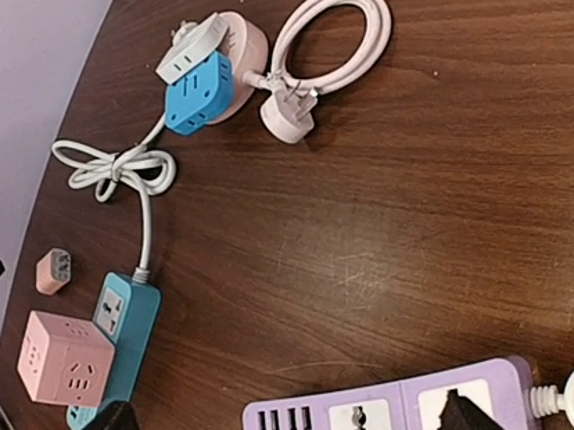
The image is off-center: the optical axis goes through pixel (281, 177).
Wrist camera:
I'm trying to figure out where the blue plug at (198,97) is compared to the tips of the gripper fingers. Can you give me x, y, z in cm? The axes follow the camera: x right, y down, z forward.
(-6.6, -11.6, 26.7)
